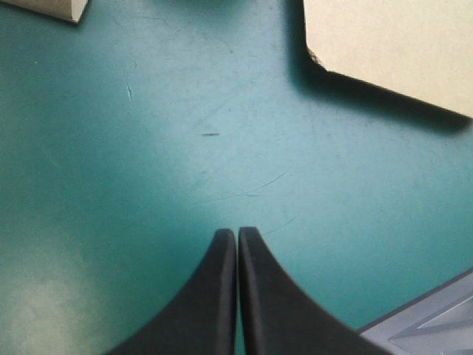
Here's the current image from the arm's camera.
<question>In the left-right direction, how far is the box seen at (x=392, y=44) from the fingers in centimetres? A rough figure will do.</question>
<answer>10 centimeters to the right.</answer>
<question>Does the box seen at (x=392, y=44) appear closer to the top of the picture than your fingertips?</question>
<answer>Yes.</answer>
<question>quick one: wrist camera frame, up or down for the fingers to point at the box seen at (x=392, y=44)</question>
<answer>Up.</answer>
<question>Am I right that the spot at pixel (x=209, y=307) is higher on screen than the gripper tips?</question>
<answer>No.</answer>
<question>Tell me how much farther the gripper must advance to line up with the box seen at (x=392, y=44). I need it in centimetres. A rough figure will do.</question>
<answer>~13 centimeters.</answer>
